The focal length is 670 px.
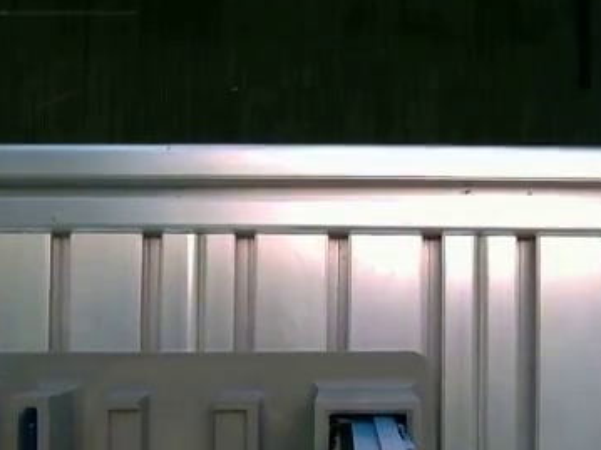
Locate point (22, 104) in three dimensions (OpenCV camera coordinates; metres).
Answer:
(-0.443, -0.191, 1.109)

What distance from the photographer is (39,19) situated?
112.5cm

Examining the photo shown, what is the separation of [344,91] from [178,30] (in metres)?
0.284

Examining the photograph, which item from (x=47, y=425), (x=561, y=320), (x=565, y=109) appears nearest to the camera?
(x=47, y=425)

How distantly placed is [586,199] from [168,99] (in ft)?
2.957

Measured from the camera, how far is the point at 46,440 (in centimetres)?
25.0

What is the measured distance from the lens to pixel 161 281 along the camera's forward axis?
28.4 centimetres

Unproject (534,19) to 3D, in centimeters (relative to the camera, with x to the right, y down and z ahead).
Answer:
(38.0, -33.2, 108.1)

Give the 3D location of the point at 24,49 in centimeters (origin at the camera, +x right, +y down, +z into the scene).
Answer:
(-44.2, -28.0, 112.0)

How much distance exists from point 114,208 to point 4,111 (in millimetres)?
927

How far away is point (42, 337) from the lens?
28.3 cm

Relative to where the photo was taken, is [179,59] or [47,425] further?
[179,59]

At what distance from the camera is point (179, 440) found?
0.874ft

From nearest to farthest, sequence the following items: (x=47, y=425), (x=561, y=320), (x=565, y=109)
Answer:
(x=47, y=425) → (x=561, y=320) → (x=565, y=109)

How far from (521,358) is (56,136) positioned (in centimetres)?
97.7

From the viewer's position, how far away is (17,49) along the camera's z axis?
3.677 ft

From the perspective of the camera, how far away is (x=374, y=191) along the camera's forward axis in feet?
0.929

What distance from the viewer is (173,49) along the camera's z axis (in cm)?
110.5

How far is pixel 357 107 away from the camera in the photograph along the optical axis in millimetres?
1075

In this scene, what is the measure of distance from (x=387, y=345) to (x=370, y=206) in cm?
5.9

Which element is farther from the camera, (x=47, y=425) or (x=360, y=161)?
(x=360, y=161)

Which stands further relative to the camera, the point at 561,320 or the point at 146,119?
the point at 146,119

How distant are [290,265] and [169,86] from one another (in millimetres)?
873
